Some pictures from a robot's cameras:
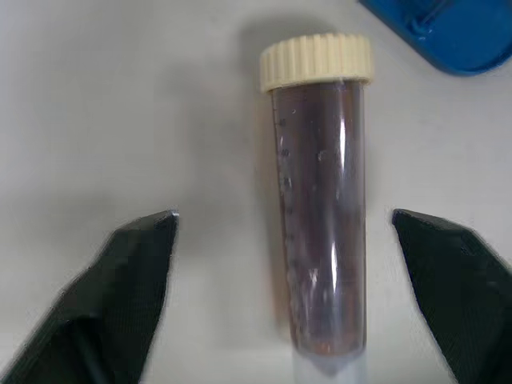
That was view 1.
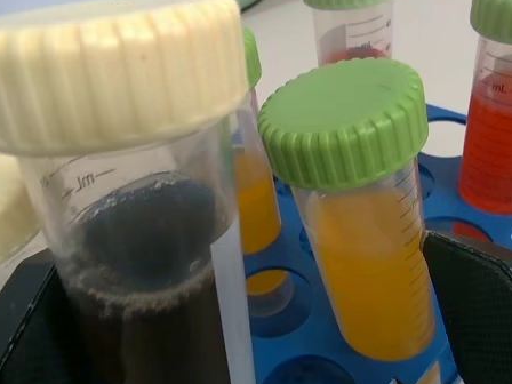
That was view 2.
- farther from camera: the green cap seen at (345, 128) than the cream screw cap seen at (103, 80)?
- Yep.
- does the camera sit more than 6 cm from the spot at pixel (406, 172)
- Yep.
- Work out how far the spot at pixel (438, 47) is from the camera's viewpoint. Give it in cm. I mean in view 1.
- In camera coordinates, the spot at pixel (438, 47) has a depth of 10.6 cm.
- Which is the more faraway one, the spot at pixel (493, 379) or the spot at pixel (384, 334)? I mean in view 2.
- Of the spot at pixel (493, 379) and the spot at pixel (384, 334), the more remote from the camera is the spot at pixel (384, 334).
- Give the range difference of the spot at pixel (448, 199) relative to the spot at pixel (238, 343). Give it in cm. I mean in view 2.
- The camera's distance to the spot at pixel (448, 199) is greater than its distance to the spot at pixel (238, 343) by 9.8 cm.
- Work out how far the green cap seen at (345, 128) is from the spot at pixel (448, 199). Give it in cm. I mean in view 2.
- The estimated distance from the spot at pixel (448, 199) to the green cap seen at (345, 128) is 9.8 cm.
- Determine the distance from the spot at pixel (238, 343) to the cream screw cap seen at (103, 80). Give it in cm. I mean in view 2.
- Going straight from the spot at pixel (238, 343) to the cream screw cap seen at (103, 80) covers 4.4 cm.
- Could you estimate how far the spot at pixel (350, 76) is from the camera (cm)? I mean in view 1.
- From the lens, the spot at pixel (350, 76) is about 9.1 cm away.
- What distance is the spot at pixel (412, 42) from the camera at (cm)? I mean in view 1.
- The camera is separated from the spot at pixel (412, 42) by 10.8 cm.
